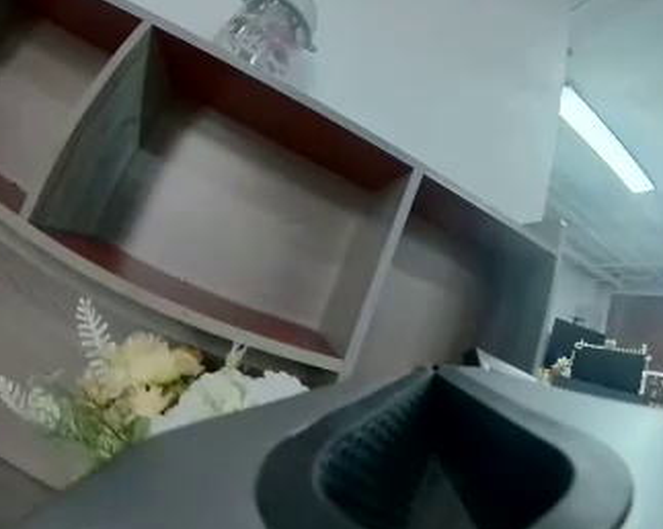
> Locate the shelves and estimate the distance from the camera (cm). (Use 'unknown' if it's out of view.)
<232, 210>, 38.6 centimetres
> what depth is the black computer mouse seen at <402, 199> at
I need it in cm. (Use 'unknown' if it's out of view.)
unknown
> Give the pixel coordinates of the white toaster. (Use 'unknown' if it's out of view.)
unknown
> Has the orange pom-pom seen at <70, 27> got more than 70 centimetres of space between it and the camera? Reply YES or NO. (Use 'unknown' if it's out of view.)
unknown
